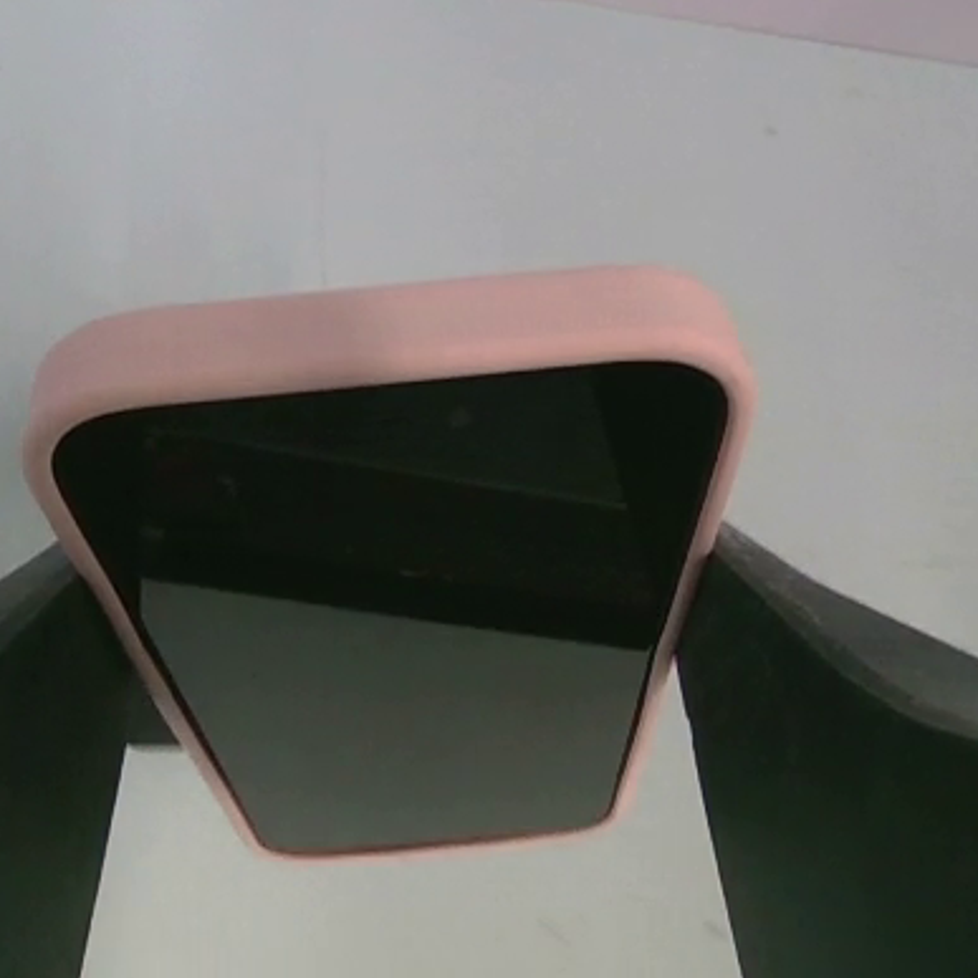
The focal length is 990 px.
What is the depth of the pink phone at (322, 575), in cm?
11.9
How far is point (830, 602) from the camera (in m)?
0.10
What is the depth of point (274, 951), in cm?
34.9
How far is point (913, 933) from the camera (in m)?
0.07
